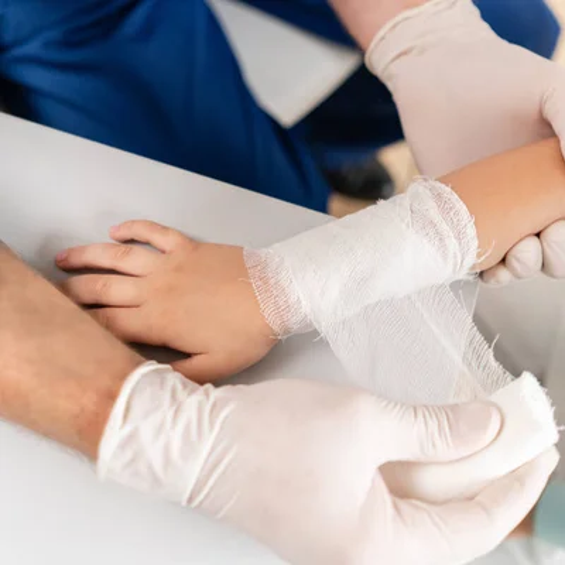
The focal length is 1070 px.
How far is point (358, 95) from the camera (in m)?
0.827
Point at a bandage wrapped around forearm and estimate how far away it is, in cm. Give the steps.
Position in the image: (404, 321)
Edge pixels: (325, 225), (523, 462)
Span in the image = √((523 − 325)² + (462 − 225)²) = 309 px
True span ≈ 16.6 cm
Distance = focal length × true span ÷ span in the image = 1070 × 16.6 ÷ 309 = 57.5 cm
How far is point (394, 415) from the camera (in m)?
0.529
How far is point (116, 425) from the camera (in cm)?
50.1
